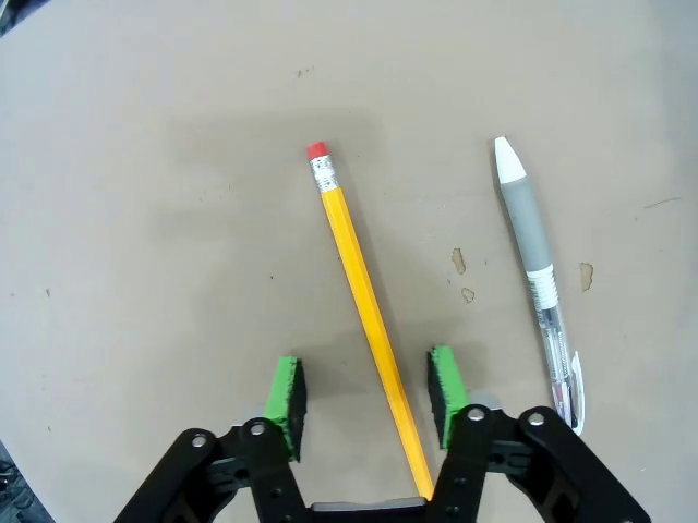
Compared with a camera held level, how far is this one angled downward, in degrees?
around 78 degrees
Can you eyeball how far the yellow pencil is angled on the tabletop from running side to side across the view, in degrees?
around 72 degrees
